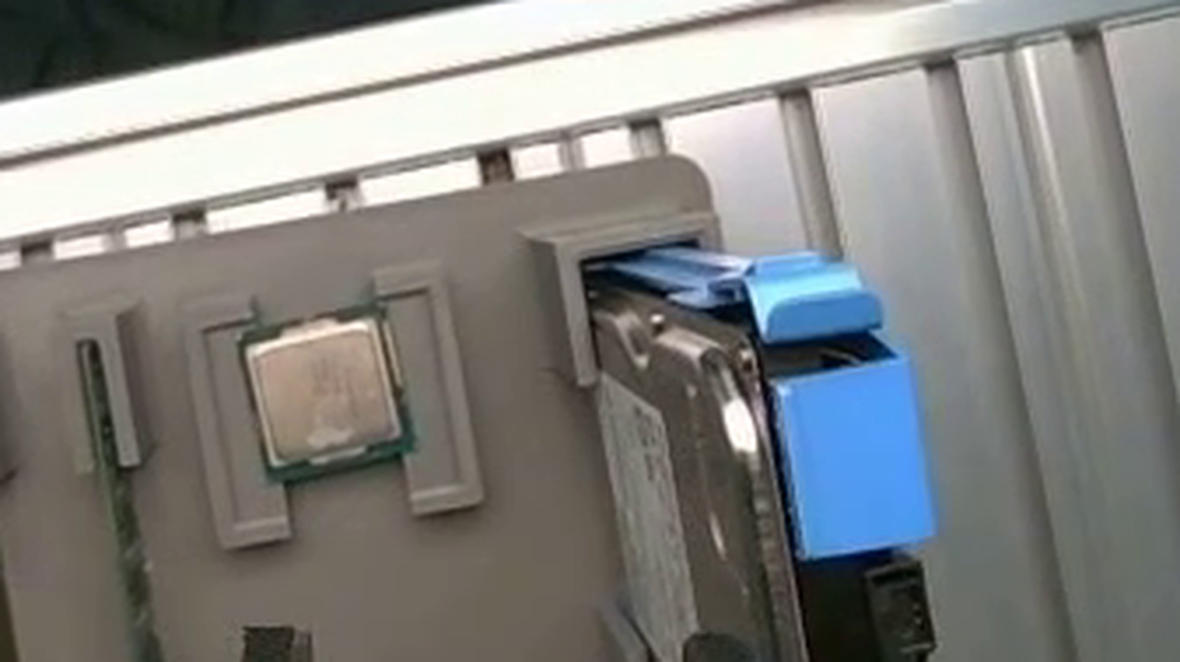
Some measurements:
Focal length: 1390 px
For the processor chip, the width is 1.4 inches.
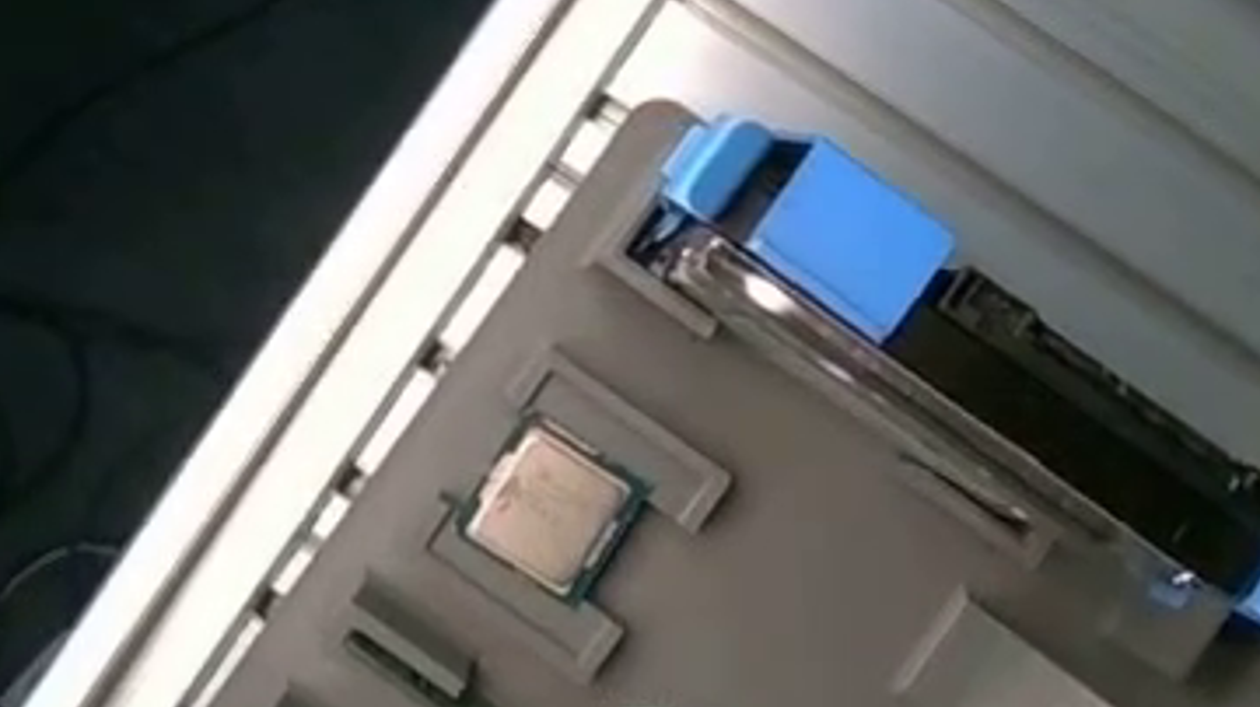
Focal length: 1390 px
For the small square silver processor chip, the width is 1.4 inches.
